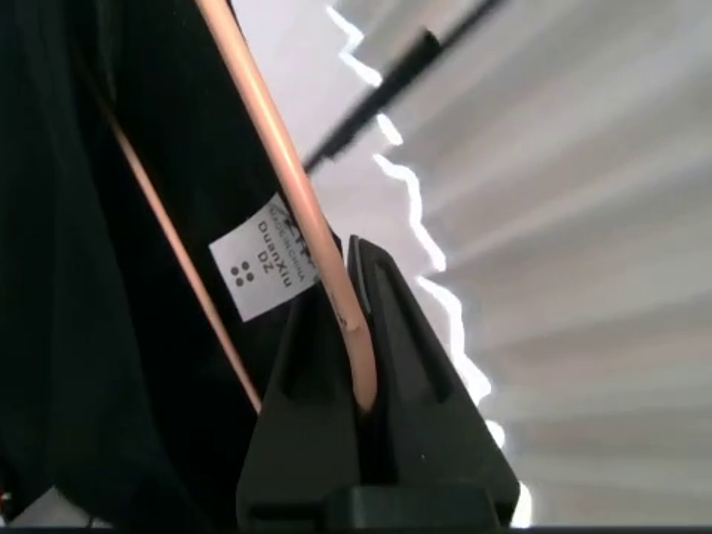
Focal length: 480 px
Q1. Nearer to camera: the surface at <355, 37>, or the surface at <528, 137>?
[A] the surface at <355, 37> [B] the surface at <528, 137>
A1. [B] the surface at <528, 137>

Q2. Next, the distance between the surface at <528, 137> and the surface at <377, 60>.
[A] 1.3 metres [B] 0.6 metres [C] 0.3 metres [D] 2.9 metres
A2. [B] 0.6 metres

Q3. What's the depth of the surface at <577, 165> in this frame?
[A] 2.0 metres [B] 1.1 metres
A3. [B] 1.1 metres

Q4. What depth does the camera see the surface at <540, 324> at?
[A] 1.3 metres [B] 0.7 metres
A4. [A] 1.3 metres

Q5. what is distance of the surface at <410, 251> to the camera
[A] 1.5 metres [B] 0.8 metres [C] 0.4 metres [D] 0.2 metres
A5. [A] 1.5 metres

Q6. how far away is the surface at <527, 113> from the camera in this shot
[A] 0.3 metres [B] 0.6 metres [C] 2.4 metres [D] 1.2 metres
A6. [D] 1.2 metres

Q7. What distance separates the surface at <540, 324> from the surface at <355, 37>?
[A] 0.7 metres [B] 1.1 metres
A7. [B] 1.1 metres

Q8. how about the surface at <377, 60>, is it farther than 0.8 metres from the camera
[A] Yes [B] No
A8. [A] Yes

